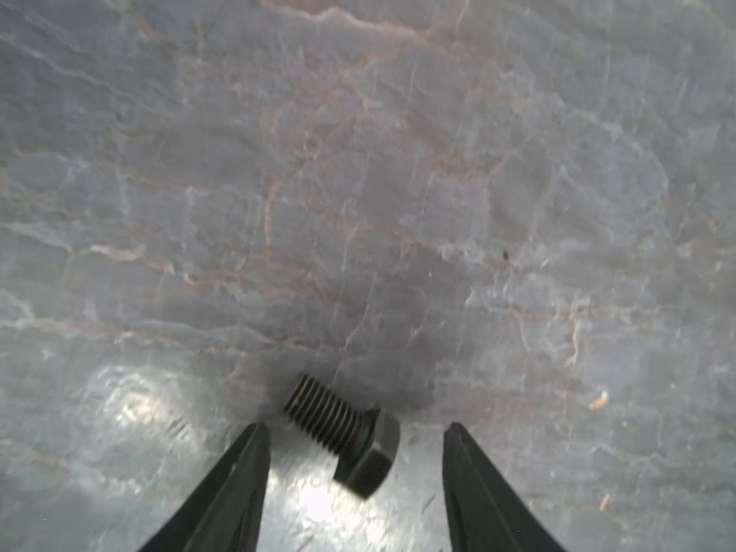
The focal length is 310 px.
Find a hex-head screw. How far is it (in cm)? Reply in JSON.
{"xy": [342, 437], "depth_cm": 8.8}
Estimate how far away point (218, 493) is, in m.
0.070
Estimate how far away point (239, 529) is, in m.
0.083
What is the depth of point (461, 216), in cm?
10.5
